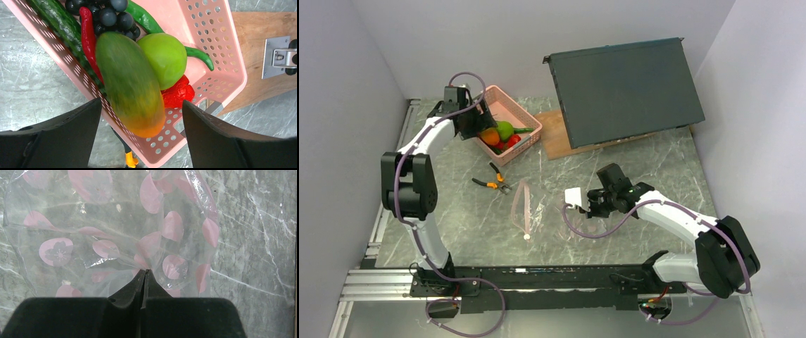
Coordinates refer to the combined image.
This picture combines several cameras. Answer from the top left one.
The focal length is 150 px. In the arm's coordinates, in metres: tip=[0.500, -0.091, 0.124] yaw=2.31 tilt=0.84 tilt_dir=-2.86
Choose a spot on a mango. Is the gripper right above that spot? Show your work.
Mango: pixel (129, 84)
Where the gripper would land: (142, 102)
Error right in the picture ≈ -0.014 m
Error up in the picture ≈ 0.019 m
Picture right, in the arm's axes = (cos(yaw), sin(yaw)) = (cos(2.31), sin(2.31)) = (-0.674, 0.739)
Picture up, in the arm's axes = (-sin(yaw), cos(yaw)) = (-0.739, -0.674)
Move = error right × picture right + error up × picture up = -0.014 × (-0.674, 0.739) + 0.019 × (-0.739, -0.674) = (-0.005, -0.023) m
New position = tip + move = (0.500, -0.091) + (-0.005, -0.023) = (0.495, -0.114) m
Distance to move = √((-0.005)² + (-0.023)²) = 0.024 m
Lined up (within 0.02 m)? 0.024 ≥ 0.02, so no
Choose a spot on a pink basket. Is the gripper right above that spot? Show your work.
Pink basket: pixel (216, 42)
Where the gripper would land: (142, 102)
Error right in the picture ≈ 0.152 m
Error up in the picture ≈ 0.071 m
Picture right, in the arm's axes = (cos(yaw), sin(yaw)) = (cos(2.31), sin(2.31)) = (-0.674, 0.739)
Picture up, in the arm's axes = (-sin(yaw), cos(yaw)) = (-0.739, -0.674)
Move = error right × picture right + error up × picture up = 0.152 × (-0.674, 0.739) + 0.071 × (-0.739, -0.674) = (-0.155, 0.064) m
New position = tip + move = (0.500, -0.091) + (-0.155, 0.064) = (0.345, -0.027) m
Distance to move = √((-0.155)² + 0.064²) = 0.168 m
Lined up (within 0.02 m)? 0.168 ≥ 0.02, so no
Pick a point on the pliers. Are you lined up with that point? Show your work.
Pliers: pixel (130, 159)
Where the gripper would land: (142, 102)
Error right in the picture ≈ 0.022 m (as if seen from straight overhead; perspective puts the point's pixel left of the landing spot)
Error up in the picture ≈ -0.133 m
Picture right, in the arm's axes = (cos(yaw), sin(yaw)) = (cos(2.31), sin(2.31)) = (-0.674, 0.739)
Picture up, in the arm's axes = (-sin(yaw), cos(yaw)) = (-0.739, -0.674)
Move = error right × picture right + error up × picture up = 0.022 × (-0.674, 0.739) + (-0.133) × (-0.739, -0.674) = (0.083, 0.106) m
New position = tip + move = (0.500, -0.091) + (0.083, 0.106) = (0.583, 0.015) m
Distance to move = √(0.083² + 0.106²) = 0.135 m
Lined up (within 0.02 m)? 0.135 ≥ 0.02, so no
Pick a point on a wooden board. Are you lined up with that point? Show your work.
Wooden board: pixel (259, 31)
Where the gripper would land: (142, 102)
Error right in the picture ≈ 0.328 m
Error up in the picture ≈ 0.110 m
Picture right, in the arm's axes = (cos(yaw), sin(yaw)) = (cos(2.31), sin(2.31)) = (-0.674, 0.739)
Picture up, in the arm's axes = (-sin(yaw), cos(yaw)) = (-0.739, -0.674)
Move = error right × picture right + error up × picture up = 0.328 × (-0.674, 0.739) + 0.110 × (-0.739, -0.674) = (-0.302, 0.168) m
New position = tip + move = (0.500, -0.091) + (-0.302, 0.168) = (0.198, 0.077) m
Distance to move = √((-0.302)² + 0.168²) = 0.346 m
Lined up (within 0.02 m)? 0.346 ≥ 0.02, so no
